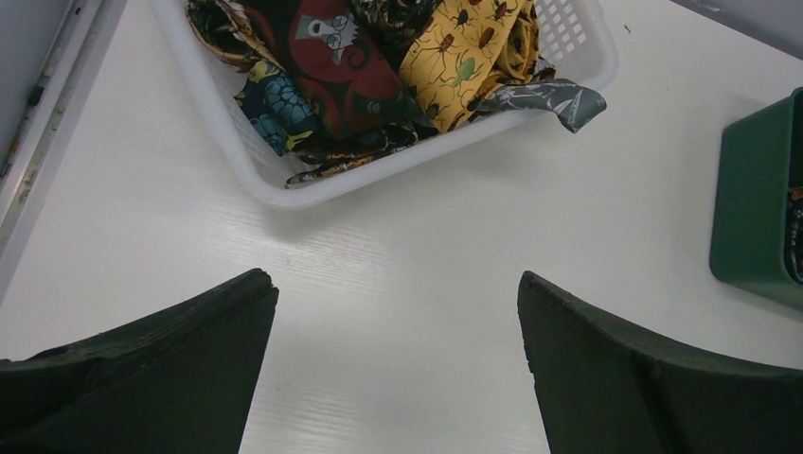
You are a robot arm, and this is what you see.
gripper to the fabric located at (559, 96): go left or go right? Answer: Right.
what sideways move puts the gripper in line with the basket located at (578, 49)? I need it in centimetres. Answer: Right 16.4cm.
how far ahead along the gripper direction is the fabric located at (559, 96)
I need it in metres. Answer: 0.193m.
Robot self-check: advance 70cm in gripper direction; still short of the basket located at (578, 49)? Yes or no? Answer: No.
